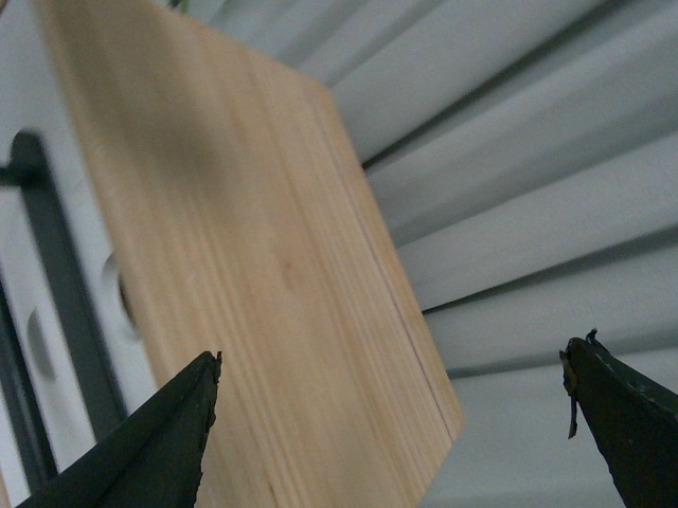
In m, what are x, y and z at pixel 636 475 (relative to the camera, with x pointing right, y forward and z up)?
(0.057, 0.080, -0.042)

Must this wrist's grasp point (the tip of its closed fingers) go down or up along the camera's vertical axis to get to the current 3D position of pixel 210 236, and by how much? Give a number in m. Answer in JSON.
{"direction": "up", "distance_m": 0.034}

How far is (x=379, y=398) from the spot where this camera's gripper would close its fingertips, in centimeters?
19.2

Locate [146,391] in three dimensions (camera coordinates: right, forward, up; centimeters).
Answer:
(-8.1, 17.5, -5.5)

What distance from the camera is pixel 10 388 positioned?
0.795 feet

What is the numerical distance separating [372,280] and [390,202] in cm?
13.7

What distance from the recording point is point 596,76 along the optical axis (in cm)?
32.0

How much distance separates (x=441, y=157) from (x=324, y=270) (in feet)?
0.62

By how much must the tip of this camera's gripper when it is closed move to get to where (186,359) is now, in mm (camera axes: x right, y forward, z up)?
(-72, 76, -20)

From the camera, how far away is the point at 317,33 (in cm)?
45.4

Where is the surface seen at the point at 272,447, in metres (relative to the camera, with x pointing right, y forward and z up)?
(-0.031, 0.193, -0.087)

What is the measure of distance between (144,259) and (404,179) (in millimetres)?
305

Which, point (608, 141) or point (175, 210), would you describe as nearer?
point (175, 210)

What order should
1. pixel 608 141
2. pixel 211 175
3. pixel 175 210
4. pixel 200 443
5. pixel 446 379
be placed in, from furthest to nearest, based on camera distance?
pixel 446 379, pixel 608 141, pixel 211 175, pixel 175 210, pixel 200 443

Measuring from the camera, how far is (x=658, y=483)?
7.5cm

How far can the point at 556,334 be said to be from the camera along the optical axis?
0.37 m

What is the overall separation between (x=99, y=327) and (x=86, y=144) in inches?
3.22

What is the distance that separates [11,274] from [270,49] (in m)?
0.39

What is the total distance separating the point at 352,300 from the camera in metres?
0.30

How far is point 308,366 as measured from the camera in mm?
235

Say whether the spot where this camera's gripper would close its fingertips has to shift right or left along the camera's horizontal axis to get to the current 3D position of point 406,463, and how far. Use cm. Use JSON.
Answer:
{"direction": "right", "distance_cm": 3.5}

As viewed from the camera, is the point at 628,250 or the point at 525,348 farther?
the point at 525,348

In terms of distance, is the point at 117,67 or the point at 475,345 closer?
the point at 117,67

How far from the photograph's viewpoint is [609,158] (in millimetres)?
326

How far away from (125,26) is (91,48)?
1.42 inches

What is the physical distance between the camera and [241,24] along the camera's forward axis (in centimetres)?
52.1

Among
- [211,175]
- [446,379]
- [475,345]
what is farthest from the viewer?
[475,345]
